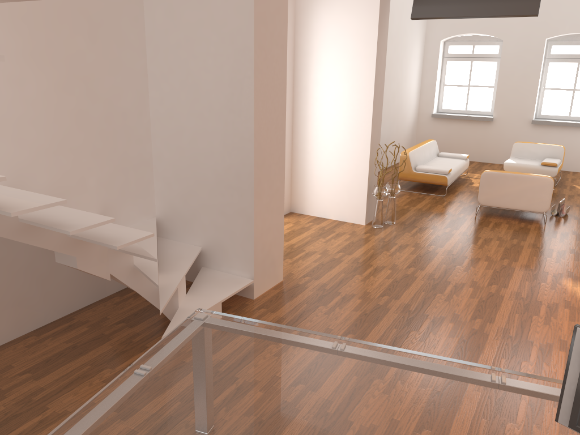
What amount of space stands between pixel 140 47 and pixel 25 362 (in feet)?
8.66

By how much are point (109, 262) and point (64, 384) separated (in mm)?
830

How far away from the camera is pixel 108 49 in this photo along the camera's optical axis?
401cm

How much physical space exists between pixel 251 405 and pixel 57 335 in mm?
2481

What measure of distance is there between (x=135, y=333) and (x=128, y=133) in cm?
170

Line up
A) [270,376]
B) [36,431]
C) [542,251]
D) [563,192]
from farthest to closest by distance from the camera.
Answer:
[563,192] > [542,251] > [36,431] > [270,376]

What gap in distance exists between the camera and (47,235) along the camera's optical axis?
10.0 ft

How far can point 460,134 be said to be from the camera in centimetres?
1142

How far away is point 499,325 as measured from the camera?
4.05 meters

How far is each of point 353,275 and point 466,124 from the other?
301 inches

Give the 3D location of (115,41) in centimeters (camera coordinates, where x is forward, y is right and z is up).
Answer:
(406, -141, 142)

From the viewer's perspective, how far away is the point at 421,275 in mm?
5009

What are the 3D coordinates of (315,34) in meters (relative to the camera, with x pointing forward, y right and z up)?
(6.29, 0.32, 2.30)

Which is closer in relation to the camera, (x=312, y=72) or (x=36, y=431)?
(x=36, y=431)

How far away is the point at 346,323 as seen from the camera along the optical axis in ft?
13.2

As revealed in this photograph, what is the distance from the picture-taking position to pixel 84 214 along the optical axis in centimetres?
296

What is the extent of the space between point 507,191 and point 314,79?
302 cm

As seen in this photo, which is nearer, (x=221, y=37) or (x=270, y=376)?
(x=270, y=376)

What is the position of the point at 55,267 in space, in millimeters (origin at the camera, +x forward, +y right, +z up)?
(3911, -1823, -386)

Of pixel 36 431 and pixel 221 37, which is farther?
pixel 221 37

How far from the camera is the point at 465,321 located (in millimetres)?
4111

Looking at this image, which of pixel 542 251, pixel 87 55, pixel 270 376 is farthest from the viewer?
pixel 542 251

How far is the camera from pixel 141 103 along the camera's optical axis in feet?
14.4
